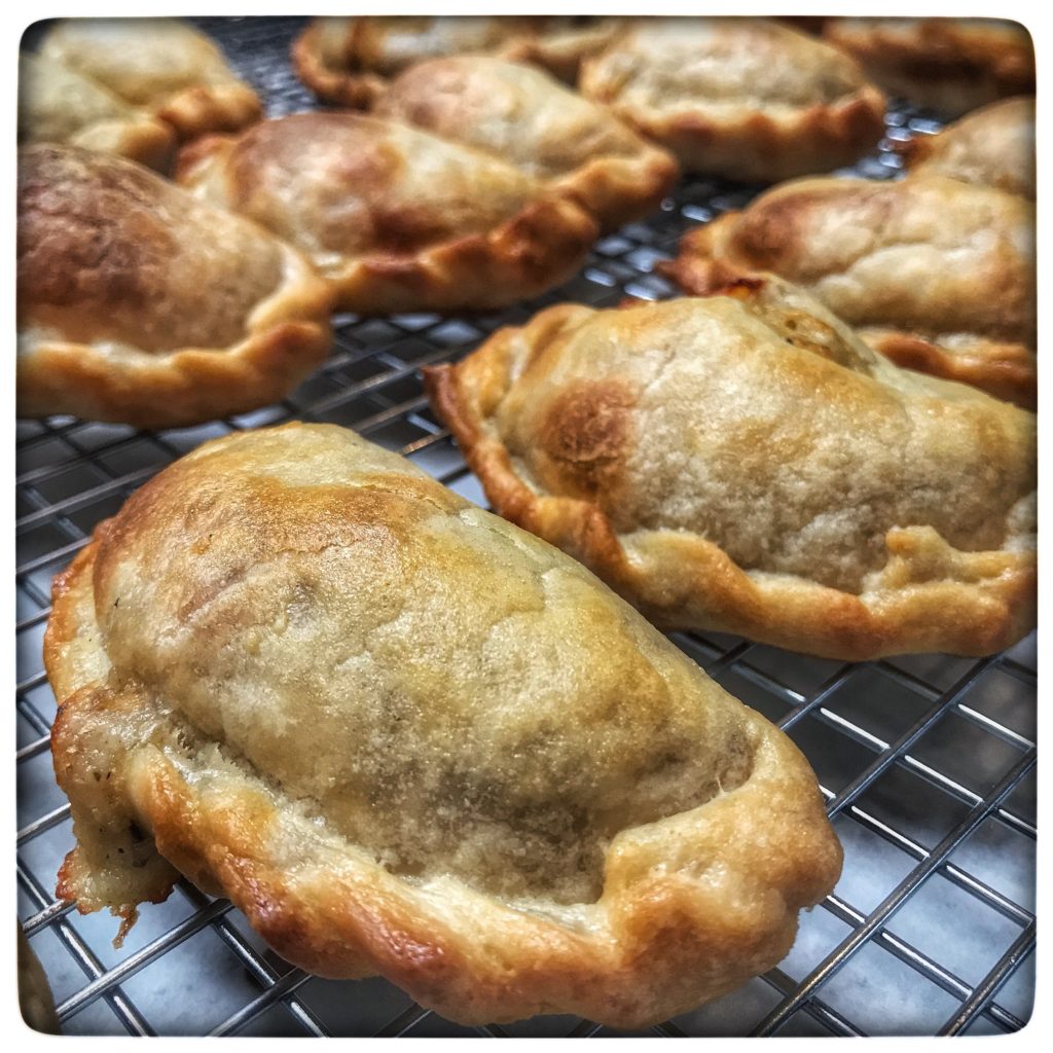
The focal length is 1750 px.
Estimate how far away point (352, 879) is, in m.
0.23
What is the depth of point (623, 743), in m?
0.24
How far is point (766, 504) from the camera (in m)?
0.29
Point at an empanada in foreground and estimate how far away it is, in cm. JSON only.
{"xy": [418, 747], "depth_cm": 23.4}
